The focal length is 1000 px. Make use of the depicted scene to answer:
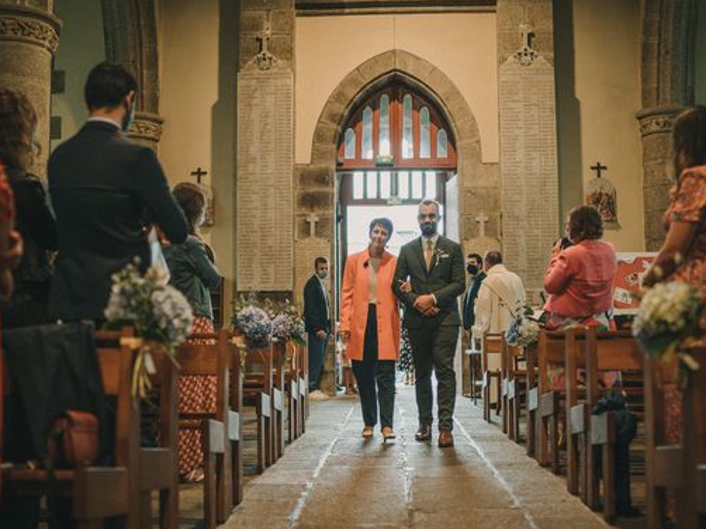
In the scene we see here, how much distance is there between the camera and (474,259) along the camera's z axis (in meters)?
12.4

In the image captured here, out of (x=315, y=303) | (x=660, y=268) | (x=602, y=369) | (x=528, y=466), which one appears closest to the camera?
(x=660, y=268)

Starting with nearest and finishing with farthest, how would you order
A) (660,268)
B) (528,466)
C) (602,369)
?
1. (660,268)
2. (602,369)
3. (528,466)

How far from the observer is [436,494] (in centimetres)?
474

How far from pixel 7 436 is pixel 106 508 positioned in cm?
43

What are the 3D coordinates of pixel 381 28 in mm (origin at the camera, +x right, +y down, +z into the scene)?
(381, -3107, 13254)

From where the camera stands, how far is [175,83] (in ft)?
43.6

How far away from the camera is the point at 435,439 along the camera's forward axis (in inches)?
287

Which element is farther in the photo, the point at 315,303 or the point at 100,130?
the point at 315,303

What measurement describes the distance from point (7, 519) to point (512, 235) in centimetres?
955

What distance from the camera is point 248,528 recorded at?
4059 millimetres

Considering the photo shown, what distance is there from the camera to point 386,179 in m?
13.8

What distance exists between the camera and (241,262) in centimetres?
1270

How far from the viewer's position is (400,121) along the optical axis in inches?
529

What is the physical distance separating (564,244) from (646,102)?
22.5 feet

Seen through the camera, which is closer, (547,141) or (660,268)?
(660,268)

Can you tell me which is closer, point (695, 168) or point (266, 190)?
point (695, 168)

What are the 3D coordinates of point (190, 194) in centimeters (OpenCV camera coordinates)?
(-83, -36, 514)

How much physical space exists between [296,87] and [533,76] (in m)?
3.08

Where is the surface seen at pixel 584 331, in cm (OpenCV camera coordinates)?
(109, 31, 469)

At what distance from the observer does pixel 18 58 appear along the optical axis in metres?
8.18

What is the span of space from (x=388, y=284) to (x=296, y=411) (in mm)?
1256

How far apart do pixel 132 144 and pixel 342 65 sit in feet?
32.8
